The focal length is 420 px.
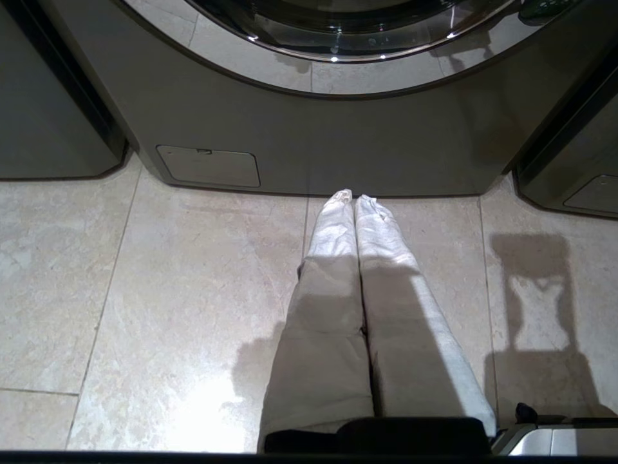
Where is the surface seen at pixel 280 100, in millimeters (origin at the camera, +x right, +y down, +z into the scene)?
(-37, -173, 556)

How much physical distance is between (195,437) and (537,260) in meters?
0.67

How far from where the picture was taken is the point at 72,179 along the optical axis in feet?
2.70

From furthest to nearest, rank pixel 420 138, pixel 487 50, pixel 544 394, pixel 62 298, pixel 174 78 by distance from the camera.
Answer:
pixel 62 298, pixel 544 394, pixel 420 138, pixel 174 78, pixel 487 50

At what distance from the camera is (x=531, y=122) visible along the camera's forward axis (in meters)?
0.60

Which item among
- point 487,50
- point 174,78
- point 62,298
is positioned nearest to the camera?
point 487,50

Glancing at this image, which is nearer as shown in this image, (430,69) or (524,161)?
(430,69)

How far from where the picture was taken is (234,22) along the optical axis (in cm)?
44.4

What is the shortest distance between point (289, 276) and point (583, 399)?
52.8 centimetres

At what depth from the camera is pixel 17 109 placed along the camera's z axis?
62.5cm

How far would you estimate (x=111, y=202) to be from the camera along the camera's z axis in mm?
812

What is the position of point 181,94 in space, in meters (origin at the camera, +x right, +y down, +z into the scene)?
(-0.166, -0.181, 0.559)

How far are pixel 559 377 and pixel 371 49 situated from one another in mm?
604

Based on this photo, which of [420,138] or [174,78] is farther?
[420,138]

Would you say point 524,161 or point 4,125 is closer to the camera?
point 4,125

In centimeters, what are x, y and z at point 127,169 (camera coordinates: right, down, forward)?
(-35.6, -12.3, 83.9)

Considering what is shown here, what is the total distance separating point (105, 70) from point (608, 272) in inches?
34.63

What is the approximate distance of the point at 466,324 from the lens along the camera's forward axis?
0.72m

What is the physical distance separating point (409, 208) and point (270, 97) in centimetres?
37.7

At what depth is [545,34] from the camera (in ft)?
1.49

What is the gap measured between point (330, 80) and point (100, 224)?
0.53 m

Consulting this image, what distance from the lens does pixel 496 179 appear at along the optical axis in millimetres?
752

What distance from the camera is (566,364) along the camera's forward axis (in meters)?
0.70
